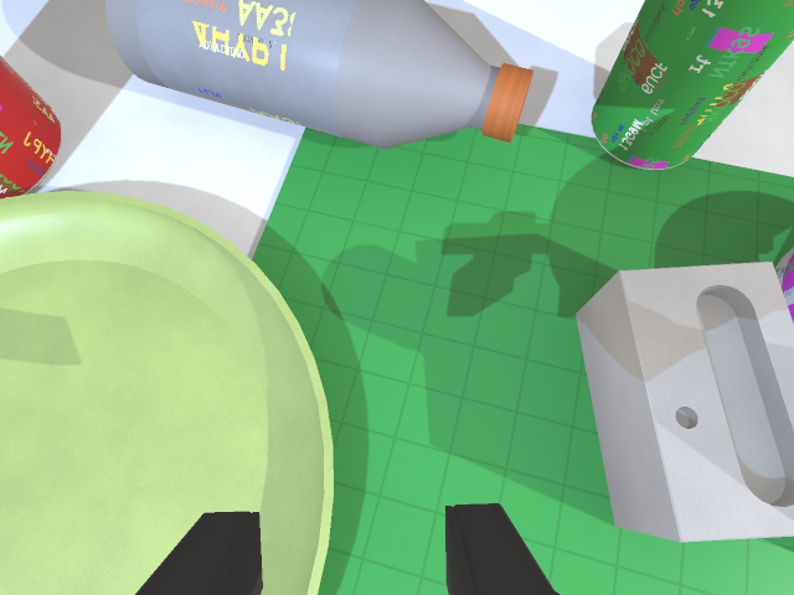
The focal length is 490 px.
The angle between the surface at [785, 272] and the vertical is 0 deg.
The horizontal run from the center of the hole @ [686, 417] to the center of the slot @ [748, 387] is 22 mm.
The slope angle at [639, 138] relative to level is 90 deg.
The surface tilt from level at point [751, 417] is 0 deg.
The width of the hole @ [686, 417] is 7 mm.
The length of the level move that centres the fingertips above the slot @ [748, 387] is 121 mm.
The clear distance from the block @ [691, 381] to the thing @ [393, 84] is 74 mm.
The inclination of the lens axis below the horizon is 70 deg.
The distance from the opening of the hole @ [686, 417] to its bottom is 5 mm.
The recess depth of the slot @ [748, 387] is 9 mm.
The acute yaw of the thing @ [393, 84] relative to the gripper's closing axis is 21 deg.
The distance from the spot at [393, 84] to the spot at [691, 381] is 150 mm.
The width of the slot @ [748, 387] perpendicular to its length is 19 mm.
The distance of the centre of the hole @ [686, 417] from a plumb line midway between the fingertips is 99 mm.
